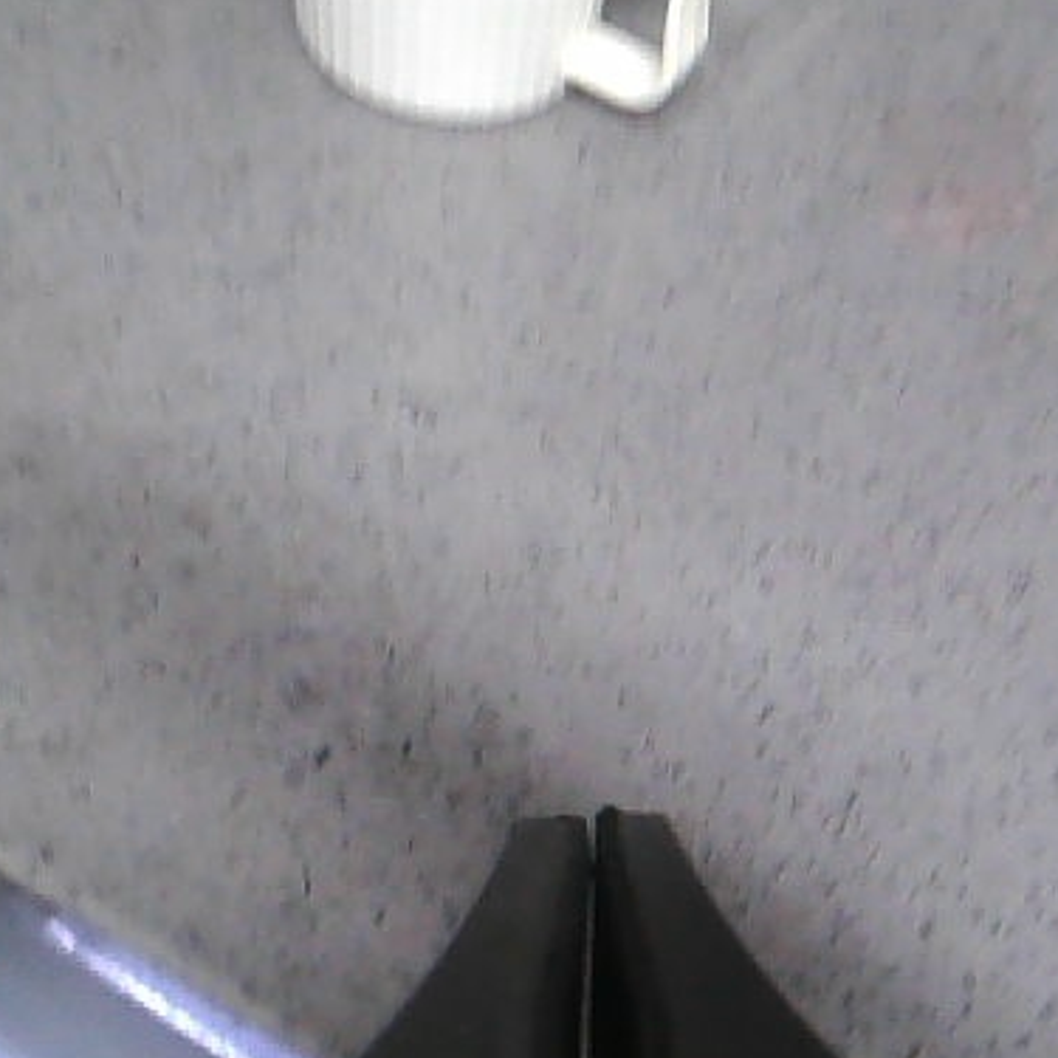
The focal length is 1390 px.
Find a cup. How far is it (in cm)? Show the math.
Pixel: (441, 29)
Opposite edges: (300, 31), (706, 31)
Size in the image = 706 - 300 = 406 px
Actual size ~ 9.6 cm
Depth = focal length * actual size / size in the image = 1390 * 9.6 / 406 = 32.9 cm
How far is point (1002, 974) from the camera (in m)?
0.23
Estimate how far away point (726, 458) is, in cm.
29.1
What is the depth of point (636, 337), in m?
0.31
